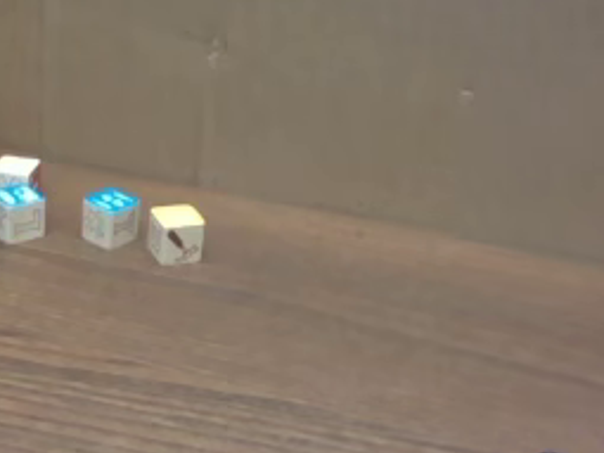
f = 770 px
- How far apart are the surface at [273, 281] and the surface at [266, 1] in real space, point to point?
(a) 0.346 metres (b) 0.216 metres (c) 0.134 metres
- (b)
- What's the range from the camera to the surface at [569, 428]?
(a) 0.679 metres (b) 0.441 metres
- (b)
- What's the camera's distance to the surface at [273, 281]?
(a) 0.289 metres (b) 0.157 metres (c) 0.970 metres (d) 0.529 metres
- (d)
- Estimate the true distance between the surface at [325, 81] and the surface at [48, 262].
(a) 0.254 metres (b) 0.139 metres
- (a)
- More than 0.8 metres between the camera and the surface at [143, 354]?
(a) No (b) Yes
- (a)
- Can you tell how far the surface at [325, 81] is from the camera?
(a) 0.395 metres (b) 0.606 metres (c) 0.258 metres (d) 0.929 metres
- (b)
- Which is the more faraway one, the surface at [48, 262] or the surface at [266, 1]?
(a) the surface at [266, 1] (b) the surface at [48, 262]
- (a)
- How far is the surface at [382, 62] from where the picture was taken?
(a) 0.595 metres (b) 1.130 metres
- (a)
